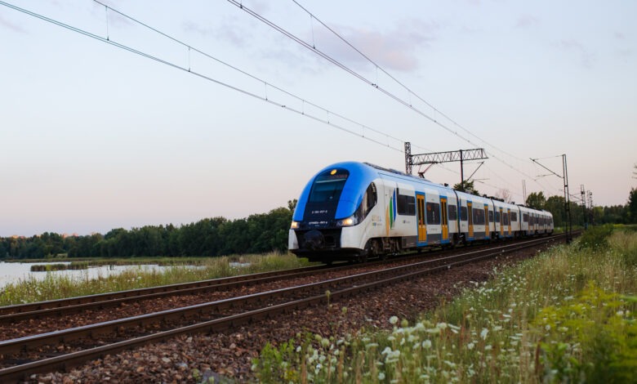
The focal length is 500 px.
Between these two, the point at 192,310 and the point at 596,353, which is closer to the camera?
the point at 596,353

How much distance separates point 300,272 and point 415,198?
8189mm

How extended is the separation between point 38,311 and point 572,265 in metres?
12.7

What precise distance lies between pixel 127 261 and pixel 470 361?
26021mm

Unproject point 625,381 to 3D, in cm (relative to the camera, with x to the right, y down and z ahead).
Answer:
(174, 107, 286)

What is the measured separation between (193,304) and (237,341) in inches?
141

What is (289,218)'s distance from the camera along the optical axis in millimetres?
77688

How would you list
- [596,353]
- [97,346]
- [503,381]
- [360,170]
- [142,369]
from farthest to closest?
[360,170]
[97,346]
[142,369]
[503,381]
[596,353]

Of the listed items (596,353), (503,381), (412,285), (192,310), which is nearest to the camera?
(596,353)

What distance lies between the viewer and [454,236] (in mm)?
28625

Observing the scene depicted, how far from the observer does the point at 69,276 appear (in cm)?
1376

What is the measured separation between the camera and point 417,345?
11.1 ft

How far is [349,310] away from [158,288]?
5.53 metres

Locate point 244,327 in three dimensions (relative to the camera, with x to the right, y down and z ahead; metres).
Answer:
(-1.12, 2.04, 7.61)

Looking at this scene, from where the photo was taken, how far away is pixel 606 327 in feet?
11.7

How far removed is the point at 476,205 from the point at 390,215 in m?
16.1

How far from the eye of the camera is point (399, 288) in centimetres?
1193

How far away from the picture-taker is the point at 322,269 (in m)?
17.1

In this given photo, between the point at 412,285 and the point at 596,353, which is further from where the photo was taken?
the point at 412,285

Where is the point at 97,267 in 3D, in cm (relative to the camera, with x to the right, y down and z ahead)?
(-766, 262, 1747)

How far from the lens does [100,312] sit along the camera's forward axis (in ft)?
31.3

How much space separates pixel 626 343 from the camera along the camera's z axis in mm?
3195

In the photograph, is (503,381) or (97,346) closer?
(503,381)
